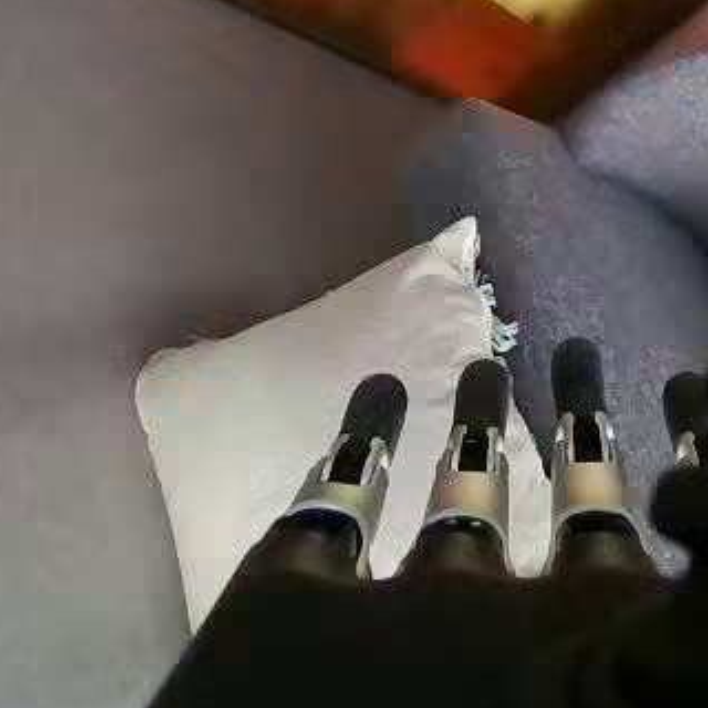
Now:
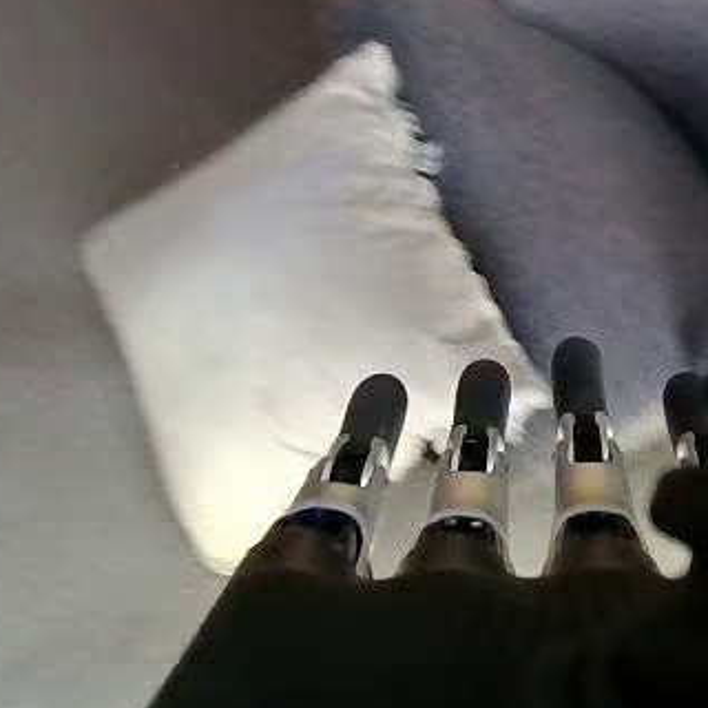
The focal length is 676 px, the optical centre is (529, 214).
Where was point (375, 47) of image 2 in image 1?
[466, 222]
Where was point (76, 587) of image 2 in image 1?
out of view
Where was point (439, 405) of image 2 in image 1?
hidden
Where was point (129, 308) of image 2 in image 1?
[184, 479]
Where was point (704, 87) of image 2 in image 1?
out of view
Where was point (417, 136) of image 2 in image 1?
[495, 317]
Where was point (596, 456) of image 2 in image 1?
on the gripper
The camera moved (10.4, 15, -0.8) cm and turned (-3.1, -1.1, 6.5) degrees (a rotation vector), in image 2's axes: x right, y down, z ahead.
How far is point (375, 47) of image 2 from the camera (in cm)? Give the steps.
In image 1: (466, 222)
Lens distortion: small
With the camera's turn undone = (466, 222) rotated by (3.1, 1.1, -6.5) degrees = (478, 192)
Disparity in y = 192 - 47 = 145 px
Pixels from centre = 192 - 214 = -22 px
Depth = (focal length * move down - pixels from centre * move ahead) / disparity = (676 * 15 - (-22) * (-0.8)) / 145 = (10140 - 17.6) / 145 = 10122.4 / 145 = 69.8 cm
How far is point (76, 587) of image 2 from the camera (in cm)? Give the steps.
In image 1: out of view, so can't triangulate
Depth by eye: about 57.3 cm
